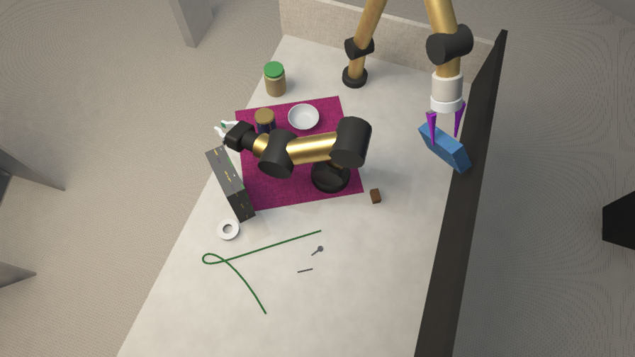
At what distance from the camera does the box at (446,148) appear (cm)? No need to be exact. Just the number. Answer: 99
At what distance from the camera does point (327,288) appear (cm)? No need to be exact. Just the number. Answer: 111
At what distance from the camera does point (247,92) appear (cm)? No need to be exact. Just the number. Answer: 235
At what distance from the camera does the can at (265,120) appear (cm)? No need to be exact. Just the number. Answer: 121
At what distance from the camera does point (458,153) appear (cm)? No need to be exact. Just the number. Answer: 98
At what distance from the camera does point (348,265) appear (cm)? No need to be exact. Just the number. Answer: 114
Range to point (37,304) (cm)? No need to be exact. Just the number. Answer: 180
